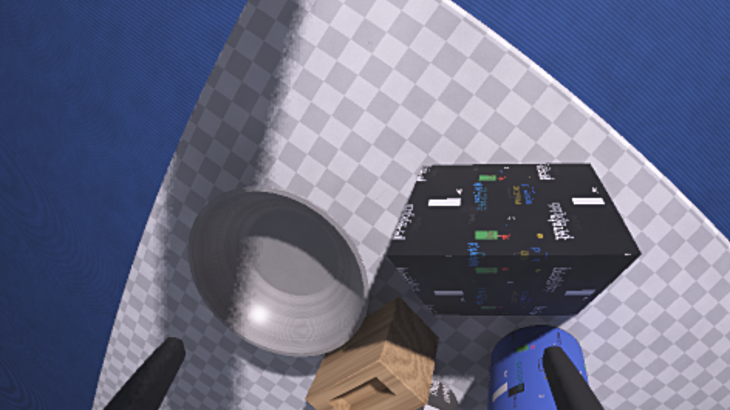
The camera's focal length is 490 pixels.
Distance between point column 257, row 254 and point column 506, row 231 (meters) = 0.190
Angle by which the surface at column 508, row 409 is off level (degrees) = 90
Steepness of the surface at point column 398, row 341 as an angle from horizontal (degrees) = 90
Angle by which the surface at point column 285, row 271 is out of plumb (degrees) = 90
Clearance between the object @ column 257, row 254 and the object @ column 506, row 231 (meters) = 0.030
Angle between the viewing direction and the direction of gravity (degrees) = 27
